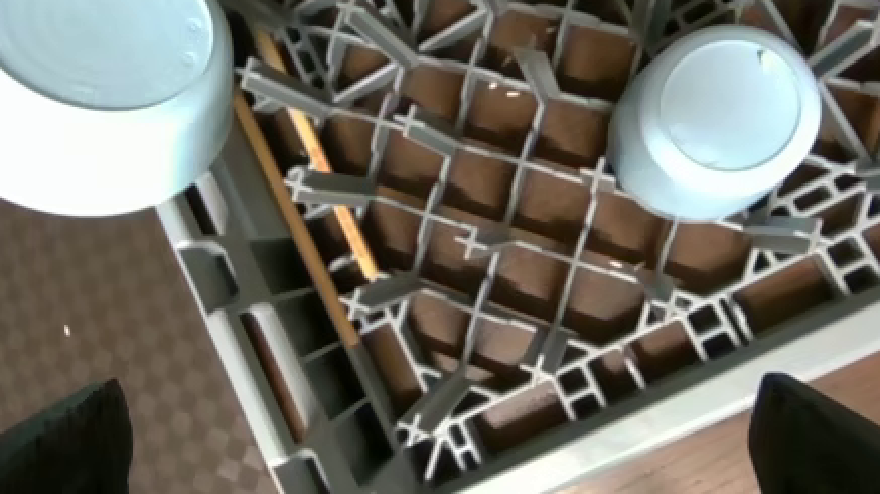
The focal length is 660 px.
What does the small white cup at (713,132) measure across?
The small white cup at (713,132): about 2.2in.
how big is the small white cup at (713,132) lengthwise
Estimated 3.1in.
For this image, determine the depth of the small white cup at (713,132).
Estimated at 8.4in.
